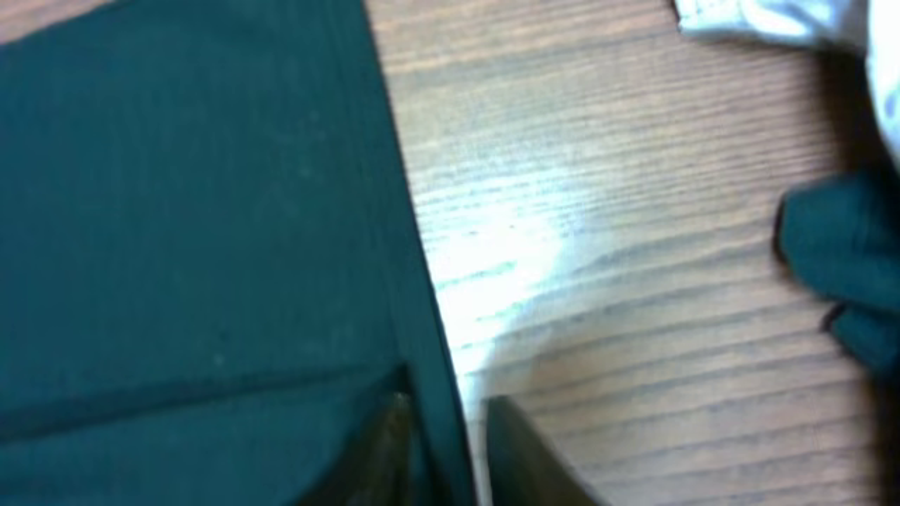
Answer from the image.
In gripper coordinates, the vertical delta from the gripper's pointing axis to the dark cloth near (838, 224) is 1.6 cm up.
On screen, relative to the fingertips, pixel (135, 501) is lower.
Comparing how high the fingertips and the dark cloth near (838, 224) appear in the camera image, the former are lower.
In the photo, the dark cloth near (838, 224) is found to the right of the gripper.
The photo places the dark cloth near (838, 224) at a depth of 15.1 cm.
